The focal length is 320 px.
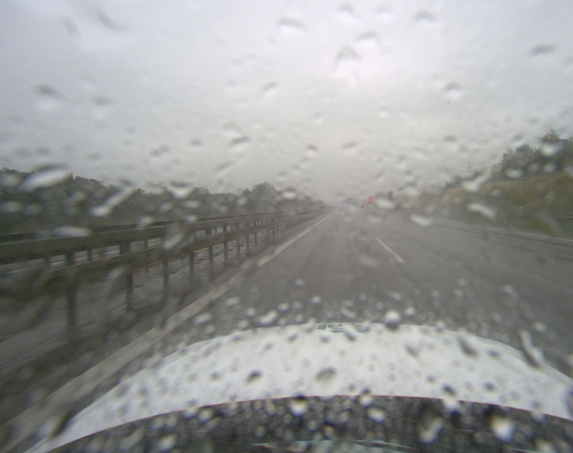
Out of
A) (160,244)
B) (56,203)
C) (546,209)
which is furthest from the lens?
(56,203)

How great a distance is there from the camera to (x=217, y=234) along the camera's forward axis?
35.1ft

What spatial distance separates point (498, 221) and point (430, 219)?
33.3ft

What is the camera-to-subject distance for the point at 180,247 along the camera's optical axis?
8291 millimetres

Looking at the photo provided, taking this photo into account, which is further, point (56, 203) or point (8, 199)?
point (56, 203)

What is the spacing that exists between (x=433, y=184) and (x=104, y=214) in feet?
130

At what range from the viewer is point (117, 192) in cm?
4689

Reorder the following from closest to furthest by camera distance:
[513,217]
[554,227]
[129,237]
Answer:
[129,237]
[554,227]
[513,217]

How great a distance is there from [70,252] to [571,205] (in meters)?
27.0

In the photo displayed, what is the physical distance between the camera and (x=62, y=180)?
3840 centimetres

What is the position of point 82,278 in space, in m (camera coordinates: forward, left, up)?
(5.47, 2.99, -0.75)

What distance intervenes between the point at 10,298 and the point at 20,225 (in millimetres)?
34752

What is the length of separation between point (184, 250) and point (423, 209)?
3013 centimetres

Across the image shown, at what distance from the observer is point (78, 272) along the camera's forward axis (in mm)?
5443

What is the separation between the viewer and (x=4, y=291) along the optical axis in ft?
14.4

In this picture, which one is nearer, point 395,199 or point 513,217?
point 513,217

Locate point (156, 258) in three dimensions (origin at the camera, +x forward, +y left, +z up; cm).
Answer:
(714, 258, -61)

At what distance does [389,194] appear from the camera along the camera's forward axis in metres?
33.8

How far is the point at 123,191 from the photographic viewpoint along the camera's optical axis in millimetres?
47668

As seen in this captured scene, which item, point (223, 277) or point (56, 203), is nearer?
point (223, 277)

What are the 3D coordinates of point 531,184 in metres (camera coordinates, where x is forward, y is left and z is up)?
(29.13, -25.90, 4.33)

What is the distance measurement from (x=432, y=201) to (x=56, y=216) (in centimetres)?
3830

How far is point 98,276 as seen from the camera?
18.7 ft
